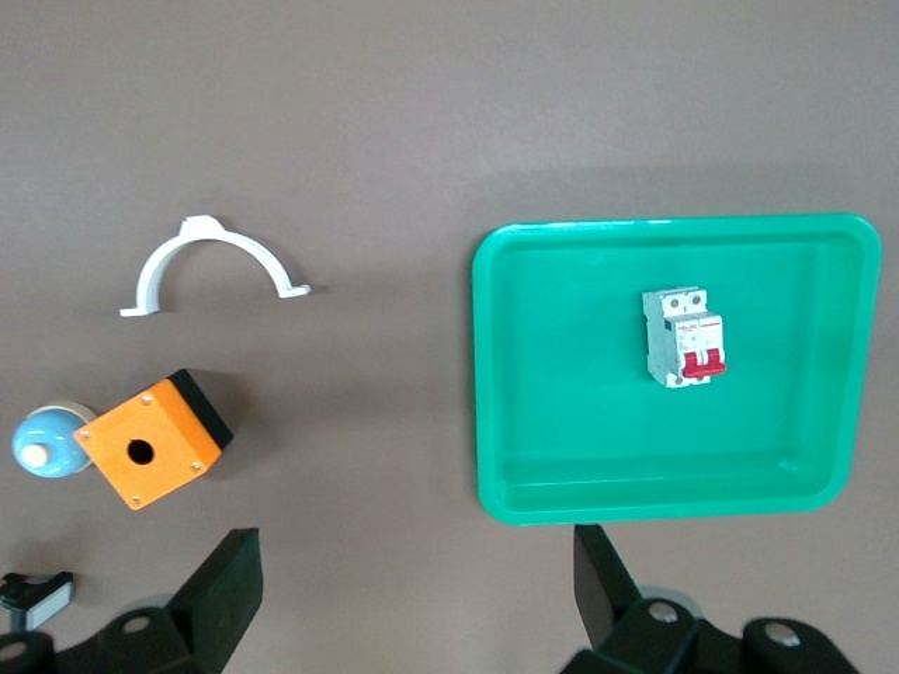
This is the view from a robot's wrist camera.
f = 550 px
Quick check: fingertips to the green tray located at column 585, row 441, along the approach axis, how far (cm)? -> 32.2 cm
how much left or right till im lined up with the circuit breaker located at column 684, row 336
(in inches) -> right 7.4 in
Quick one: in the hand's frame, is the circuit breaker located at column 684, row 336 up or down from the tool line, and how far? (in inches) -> up 1.3 in
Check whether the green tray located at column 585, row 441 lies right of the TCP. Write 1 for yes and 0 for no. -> 1
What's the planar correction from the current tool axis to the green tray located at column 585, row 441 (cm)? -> right 13.4 cm, down 7.1 cm
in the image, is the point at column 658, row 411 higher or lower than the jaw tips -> higher
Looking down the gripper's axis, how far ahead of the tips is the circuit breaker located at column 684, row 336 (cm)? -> 24.8 cm
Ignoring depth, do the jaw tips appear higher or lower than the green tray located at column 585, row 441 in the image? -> lower
